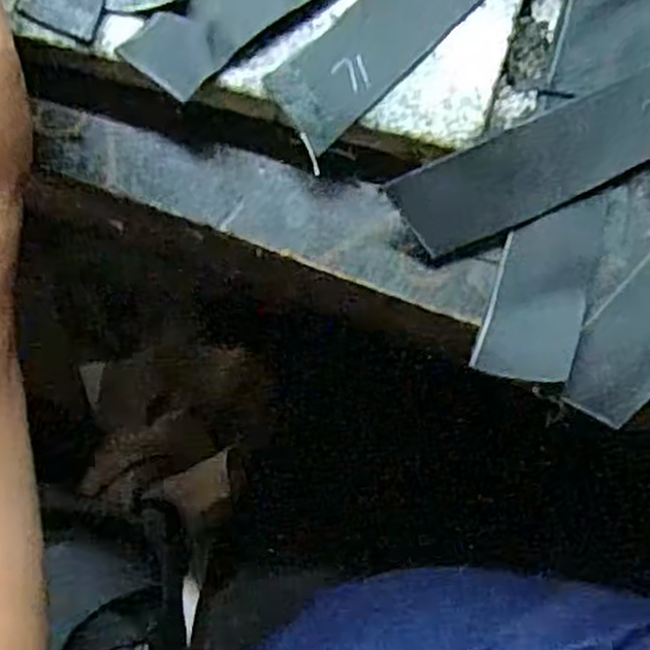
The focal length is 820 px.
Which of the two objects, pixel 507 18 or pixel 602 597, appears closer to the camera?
pixel 507 18

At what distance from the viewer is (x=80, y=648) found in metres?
0.386

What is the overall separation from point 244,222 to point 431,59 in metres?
0.082

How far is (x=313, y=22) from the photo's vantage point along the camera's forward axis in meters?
0.274

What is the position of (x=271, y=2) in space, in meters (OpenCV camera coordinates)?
(-0.018, -0.107, 0.274)

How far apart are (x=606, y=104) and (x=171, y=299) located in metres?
0.455

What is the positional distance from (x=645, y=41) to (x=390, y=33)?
0.284 ft

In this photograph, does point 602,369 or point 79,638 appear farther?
point 79,638

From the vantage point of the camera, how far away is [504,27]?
26.9cm

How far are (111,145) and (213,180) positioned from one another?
0.131ft

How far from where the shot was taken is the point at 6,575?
0.282 metres

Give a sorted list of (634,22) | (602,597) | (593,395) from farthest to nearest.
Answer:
1. (602,597)
2. (634,22)
3. (593,395)

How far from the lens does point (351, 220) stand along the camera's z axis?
281mm

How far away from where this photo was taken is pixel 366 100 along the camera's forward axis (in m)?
0.267

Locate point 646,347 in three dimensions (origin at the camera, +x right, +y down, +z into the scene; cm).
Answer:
(10.1, 0.7, 25.8)

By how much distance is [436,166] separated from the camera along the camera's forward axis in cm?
26.4

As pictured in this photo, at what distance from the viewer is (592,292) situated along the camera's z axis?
0.865ft

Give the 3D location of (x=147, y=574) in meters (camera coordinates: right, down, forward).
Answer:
(-0.097, 0.135, 0.438)

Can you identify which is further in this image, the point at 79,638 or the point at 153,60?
the point at 79,638

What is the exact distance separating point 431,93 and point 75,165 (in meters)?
0.128

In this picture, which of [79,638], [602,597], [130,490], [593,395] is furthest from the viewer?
[130,490]

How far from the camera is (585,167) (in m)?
0.269

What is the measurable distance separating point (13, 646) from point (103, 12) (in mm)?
220
